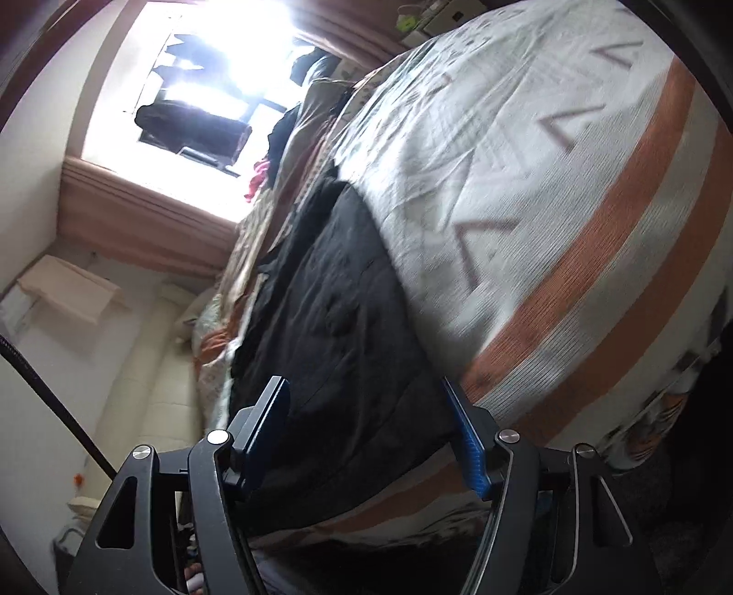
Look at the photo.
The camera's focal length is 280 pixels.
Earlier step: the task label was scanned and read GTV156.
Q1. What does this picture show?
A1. A two-fingered gripper is held over a black piece of fabric lying on a bed with a white and orange-striped cover, with a bright window behind.

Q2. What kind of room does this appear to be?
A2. A bedroom

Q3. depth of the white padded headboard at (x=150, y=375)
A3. 1.34 m

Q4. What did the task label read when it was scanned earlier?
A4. The task label read GTV156.

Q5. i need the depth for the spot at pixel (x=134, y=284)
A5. 1.80 m

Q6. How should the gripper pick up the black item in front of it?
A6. Pinch a fold or edge of the soft fabric and lift it gently.

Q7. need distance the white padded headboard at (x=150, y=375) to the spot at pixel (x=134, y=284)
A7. 0.96 m

